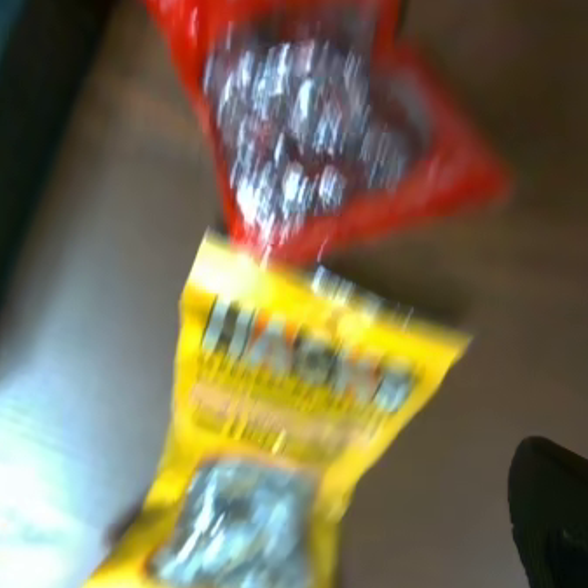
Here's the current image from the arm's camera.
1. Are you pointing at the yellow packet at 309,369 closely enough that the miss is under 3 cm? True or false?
false
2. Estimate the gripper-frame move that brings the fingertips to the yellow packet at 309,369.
3.3 cm right; 5.7 cm down; 12.0 cm forward
